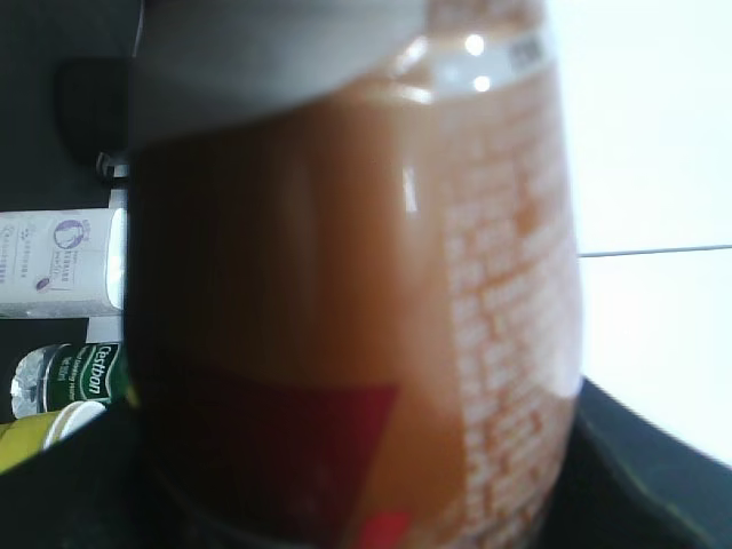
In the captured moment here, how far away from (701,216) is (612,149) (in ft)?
0.309

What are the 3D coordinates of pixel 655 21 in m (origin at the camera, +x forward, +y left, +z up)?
(0.525, -0.267, 0.216)

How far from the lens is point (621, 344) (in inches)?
18.68

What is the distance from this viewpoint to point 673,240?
1.598 ft

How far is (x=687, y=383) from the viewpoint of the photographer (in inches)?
18.30

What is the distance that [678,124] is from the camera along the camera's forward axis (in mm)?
505

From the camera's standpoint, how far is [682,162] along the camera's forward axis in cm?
49.8

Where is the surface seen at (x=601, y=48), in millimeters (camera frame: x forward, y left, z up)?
(519, -213, 188)

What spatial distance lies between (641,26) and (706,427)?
14.06 inches

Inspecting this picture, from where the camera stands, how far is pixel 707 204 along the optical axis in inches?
19.27

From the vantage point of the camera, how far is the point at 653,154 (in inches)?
19.72

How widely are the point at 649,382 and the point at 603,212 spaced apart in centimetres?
14.8

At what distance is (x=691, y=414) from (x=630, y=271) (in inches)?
4.87

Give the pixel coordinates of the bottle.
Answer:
(366, 286)

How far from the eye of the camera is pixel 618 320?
0.478 meters
